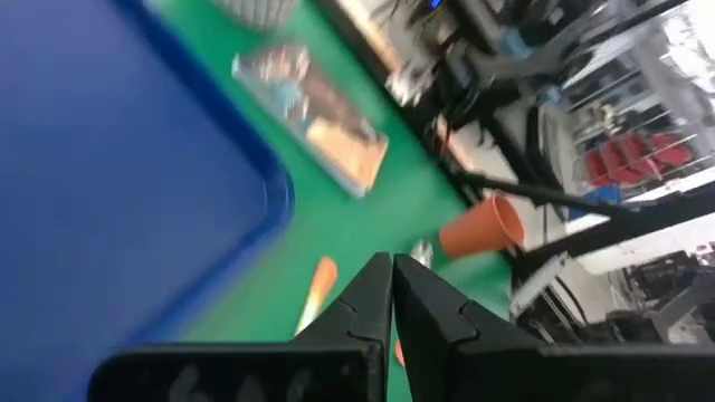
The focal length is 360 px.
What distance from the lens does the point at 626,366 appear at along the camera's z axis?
0.114 ft

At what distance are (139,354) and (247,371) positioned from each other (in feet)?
0.04

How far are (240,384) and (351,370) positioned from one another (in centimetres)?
1.1

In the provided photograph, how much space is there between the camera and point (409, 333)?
85mm

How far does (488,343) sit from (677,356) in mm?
26

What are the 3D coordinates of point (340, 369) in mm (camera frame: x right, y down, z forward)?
(-2, 16, 35)

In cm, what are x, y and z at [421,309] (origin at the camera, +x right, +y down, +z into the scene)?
(1.3, 2.2, 7.5)

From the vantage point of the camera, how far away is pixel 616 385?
35 mm

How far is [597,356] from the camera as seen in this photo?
35 mm

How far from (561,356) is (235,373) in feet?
0.10

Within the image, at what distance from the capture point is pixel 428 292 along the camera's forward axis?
78mm

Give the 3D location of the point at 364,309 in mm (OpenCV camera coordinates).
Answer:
(1, 20, 69)

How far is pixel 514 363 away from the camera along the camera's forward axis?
0.04 metres

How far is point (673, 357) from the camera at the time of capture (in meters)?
0.03

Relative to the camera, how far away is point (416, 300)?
0.259 ft

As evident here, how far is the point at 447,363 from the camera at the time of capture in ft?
0.20
